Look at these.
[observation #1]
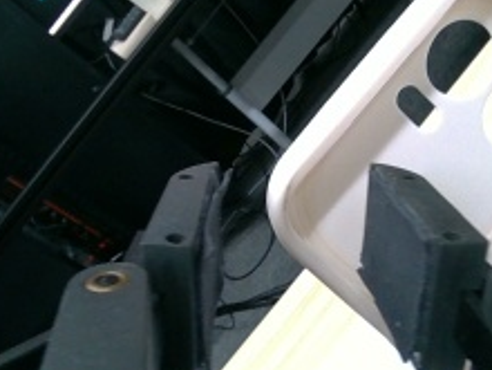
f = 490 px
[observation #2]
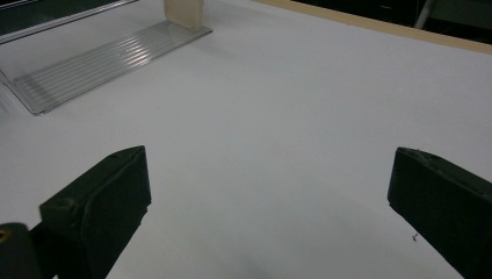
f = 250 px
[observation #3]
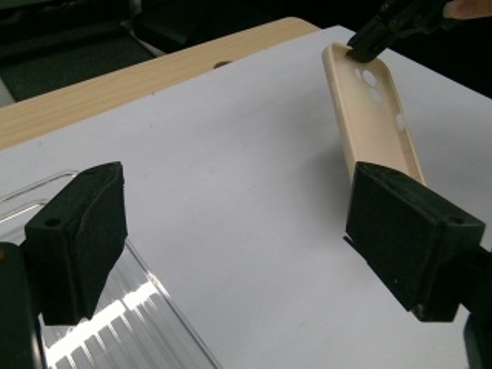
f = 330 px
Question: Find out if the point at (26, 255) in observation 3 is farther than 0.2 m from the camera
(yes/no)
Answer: no

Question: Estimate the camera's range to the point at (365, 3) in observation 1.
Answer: about 2.08 m

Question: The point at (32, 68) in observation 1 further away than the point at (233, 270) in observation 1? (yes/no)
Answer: no

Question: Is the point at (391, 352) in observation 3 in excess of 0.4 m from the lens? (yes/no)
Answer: no

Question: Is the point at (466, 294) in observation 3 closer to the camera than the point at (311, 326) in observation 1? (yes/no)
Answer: yes

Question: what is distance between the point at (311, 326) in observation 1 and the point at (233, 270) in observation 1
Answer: about 1.30 m

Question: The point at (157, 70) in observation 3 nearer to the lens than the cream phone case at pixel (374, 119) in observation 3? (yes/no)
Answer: no

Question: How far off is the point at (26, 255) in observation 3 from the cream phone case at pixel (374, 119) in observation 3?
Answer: about 0.31 m

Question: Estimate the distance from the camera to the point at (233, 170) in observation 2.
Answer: about 0.20 m

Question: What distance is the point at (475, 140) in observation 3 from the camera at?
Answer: about 0.44 m

